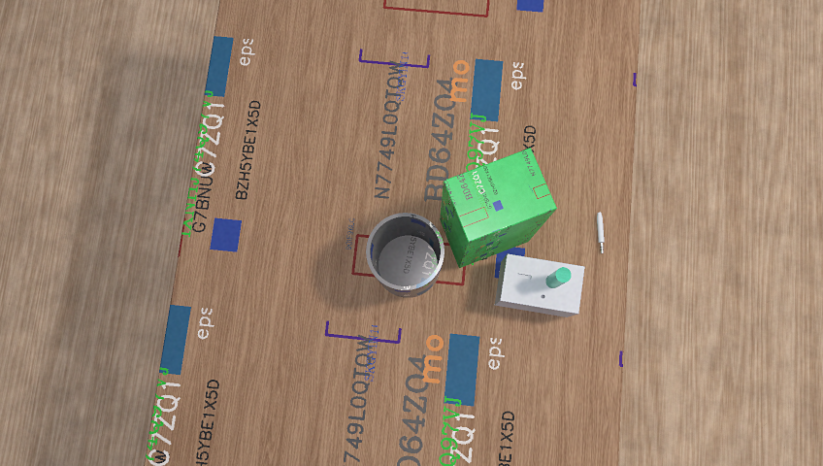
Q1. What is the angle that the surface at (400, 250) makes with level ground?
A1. 0°

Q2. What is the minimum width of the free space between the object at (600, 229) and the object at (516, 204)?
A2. 9 cm

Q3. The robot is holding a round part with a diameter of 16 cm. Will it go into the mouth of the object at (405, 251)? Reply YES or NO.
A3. NO

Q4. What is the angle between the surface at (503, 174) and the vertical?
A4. 90°

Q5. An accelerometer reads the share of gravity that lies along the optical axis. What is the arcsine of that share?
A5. 80°

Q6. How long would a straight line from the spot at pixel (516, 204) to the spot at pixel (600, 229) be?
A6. 23 cm

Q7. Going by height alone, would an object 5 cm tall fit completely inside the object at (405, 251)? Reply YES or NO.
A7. YES

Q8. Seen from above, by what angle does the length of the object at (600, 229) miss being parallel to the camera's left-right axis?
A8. 89°

